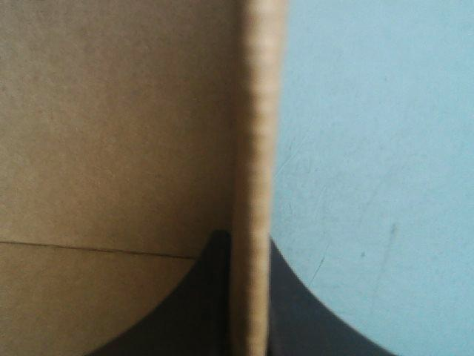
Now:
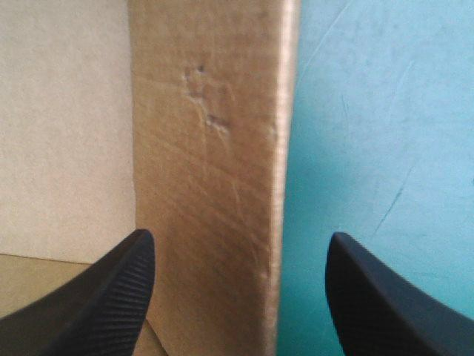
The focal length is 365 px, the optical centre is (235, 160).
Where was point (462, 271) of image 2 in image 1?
[351, 314]
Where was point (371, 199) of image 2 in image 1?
[300, 267]
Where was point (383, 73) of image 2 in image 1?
[305, 194]
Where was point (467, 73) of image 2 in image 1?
[347, 198]
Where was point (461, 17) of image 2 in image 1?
[342, 170]
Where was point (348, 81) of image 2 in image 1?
[287, 197]
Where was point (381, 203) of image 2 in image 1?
[306, 269]
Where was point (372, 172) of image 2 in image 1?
[300, 250]
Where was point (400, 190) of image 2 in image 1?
[316, 262]
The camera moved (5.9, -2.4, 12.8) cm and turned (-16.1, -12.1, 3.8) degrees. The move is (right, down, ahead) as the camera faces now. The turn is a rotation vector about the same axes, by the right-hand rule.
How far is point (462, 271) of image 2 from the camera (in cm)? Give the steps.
In image 1: (351, 314)
Lens distortion: small
Corrected for the turn = (351, 314) rotated by (16.1, 12.1, -3.8) degrees = (438, 201)
Parallax in y = 201 − 271 = -70 px
Pixels from centre = 201 − 160 = 41 px
Depth = (focal length × move down − pixels from centre × move ahead) ÷ parallax = (365 × (-2.4) − 41 × 12.8) ÷ (-70) = (-876 − 524.8) ÷ (-70) = -1400.8 ÷ (-70) = 20.0 cm
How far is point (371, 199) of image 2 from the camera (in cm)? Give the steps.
In image 1: (300, 267)
Lens distortion: small
Corrected for the turn = (300, 267) rotated by (16.1, 12.1, -3.8) degrees = (384, 157)
Parallax in y = 157 − 199 = -42 px
Pixels from centre = 157 − 160 = -3 px
Depth = (focal length × move down − pixels from centre × move ahead) ÷ parallax = (365 × (-2.4) − (-3) × 12.8) ÷ (-42) = (-876 − (-38.4)) ÷ (-42) = -837.6 ÷ (-42) = 19.9 cm
